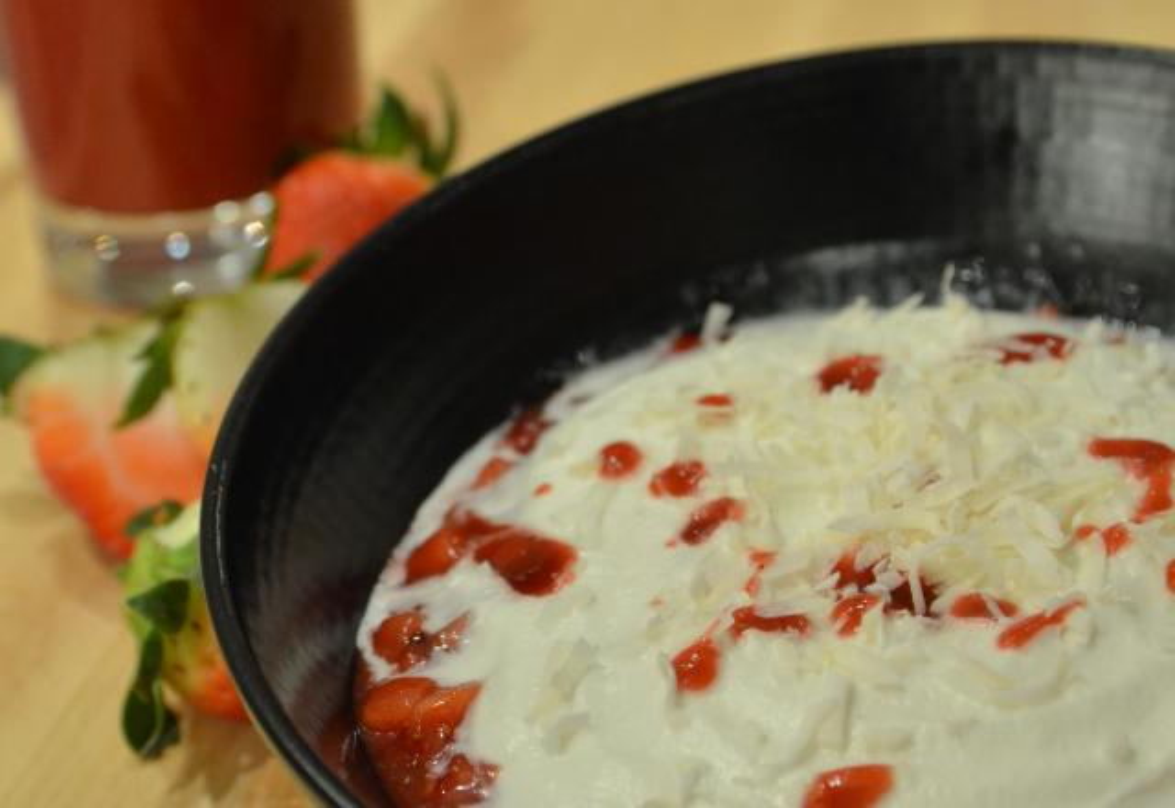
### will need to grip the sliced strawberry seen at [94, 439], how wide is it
26 mm

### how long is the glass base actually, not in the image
45 mm

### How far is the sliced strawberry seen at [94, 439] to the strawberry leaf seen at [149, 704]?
72 mm

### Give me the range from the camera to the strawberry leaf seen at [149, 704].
400 mm

